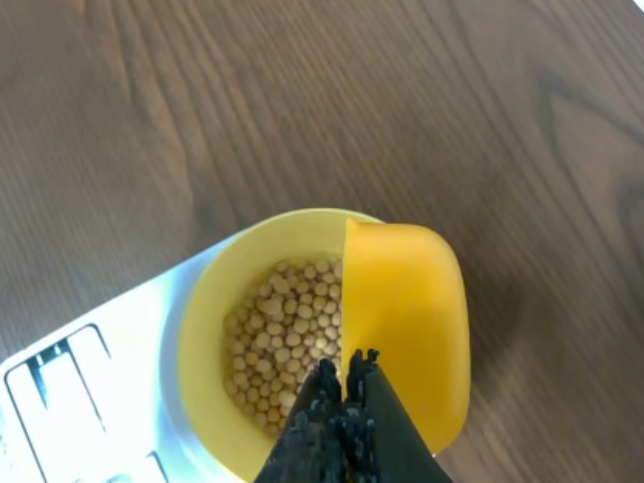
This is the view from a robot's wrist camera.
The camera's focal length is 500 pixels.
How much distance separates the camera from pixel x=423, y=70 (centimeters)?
33.6cm.
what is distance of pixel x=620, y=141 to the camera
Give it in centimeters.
32.8cm.
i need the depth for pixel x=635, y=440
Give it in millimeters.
281mm.
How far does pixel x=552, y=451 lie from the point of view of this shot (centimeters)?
27.8cm.
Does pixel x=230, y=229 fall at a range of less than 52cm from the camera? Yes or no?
Yes.
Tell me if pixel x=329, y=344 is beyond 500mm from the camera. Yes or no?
No.
